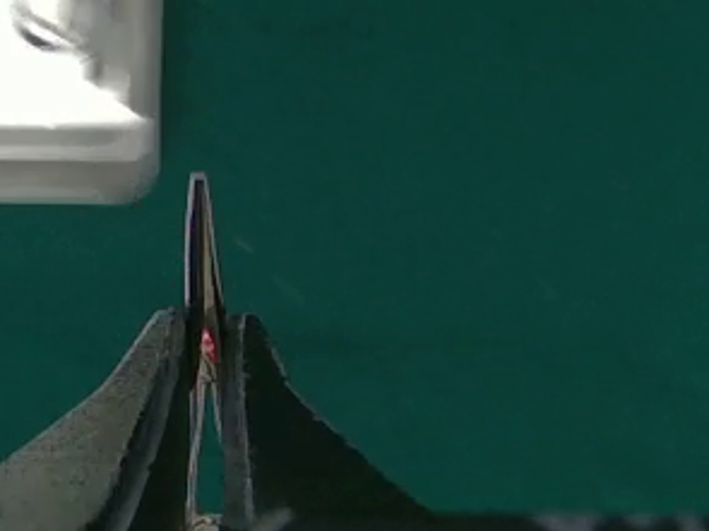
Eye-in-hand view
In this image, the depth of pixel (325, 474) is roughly 8.4 cm.
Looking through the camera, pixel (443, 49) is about 31.1 cm away.
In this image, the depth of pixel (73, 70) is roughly 28.9 cm.
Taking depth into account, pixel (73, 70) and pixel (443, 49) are 12.0 cm apart.
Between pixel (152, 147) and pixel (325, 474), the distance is 24.0 cm.
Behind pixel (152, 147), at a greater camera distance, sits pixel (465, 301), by 5.8 cm.
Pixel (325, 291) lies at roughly 35.1 cm from the camera.
